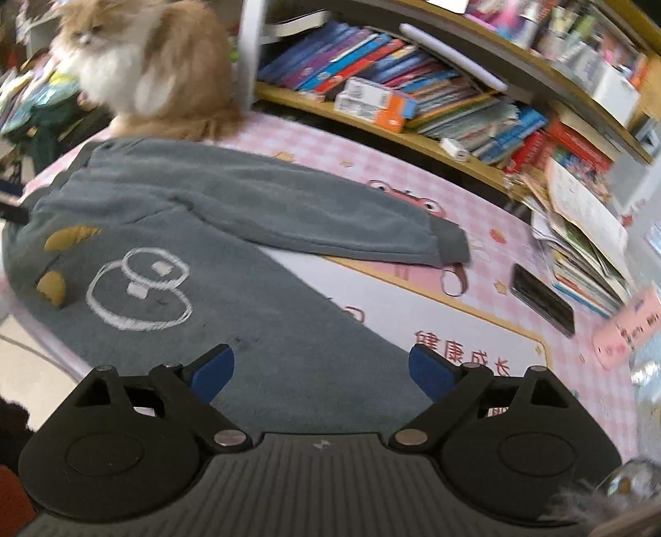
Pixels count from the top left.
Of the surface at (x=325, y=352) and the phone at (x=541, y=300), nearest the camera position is the surface at (x=325, y=352).
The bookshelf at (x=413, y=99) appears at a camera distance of 53.3 cm.
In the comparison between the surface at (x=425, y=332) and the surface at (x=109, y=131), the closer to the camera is the surface at (x=425, y=332).
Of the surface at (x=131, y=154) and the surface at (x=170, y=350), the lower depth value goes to the surface at (x=170, y=350).
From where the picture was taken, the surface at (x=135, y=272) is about 27.8 cm away.
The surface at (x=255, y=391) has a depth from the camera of 24.0 cm.
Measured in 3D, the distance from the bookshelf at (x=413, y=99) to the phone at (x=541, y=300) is 44.7 cm.
